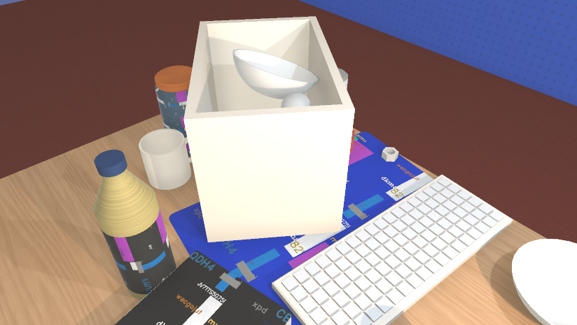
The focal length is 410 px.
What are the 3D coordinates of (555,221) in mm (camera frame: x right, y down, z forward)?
(1141, 253, 1769)

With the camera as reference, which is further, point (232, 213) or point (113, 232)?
point (232, 213)

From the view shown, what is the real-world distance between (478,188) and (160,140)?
165.0 centimetres

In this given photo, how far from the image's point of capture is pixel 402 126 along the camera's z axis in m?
2.313

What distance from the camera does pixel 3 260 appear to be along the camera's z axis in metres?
0.588

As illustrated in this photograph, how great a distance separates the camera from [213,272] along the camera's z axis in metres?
0.537

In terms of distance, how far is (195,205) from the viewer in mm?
669

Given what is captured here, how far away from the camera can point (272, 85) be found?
1.843 feet

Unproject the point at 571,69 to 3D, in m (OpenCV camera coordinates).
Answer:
(1.653, -0.542, 2.407)

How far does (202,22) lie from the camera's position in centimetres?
69.4

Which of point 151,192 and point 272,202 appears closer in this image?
point 151,192

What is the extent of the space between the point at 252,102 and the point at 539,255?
0.532 meters

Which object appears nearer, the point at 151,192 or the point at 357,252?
the point at 151,192

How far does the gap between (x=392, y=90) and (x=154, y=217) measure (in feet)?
7.744

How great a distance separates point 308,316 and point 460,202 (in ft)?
1.026

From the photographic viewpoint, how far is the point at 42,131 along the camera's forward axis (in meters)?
2.286

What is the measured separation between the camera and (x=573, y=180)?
6.458ft
